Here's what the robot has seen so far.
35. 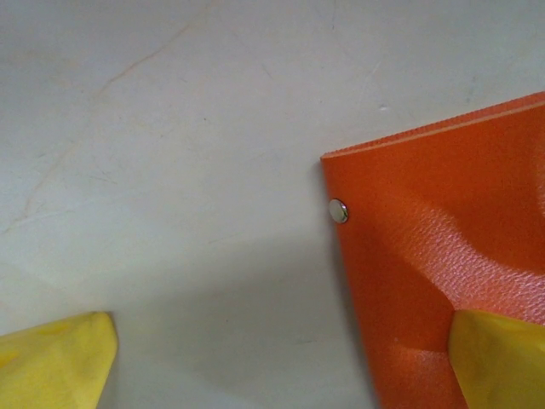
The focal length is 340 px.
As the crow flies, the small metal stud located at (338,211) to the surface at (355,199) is 0.5 cm.
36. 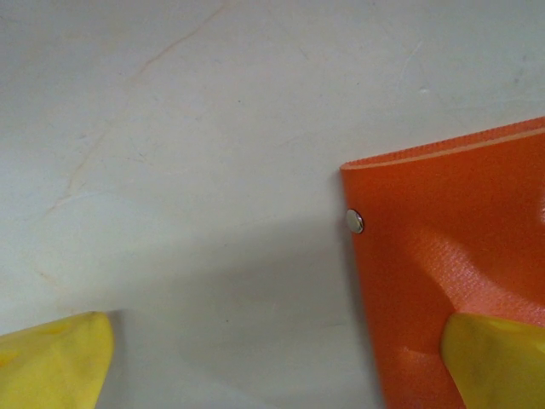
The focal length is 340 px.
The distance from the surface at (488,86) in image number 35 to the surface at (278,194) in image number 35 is 6.4 cm.
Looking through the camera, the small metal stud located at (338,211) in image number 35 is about 8.2 cm away.
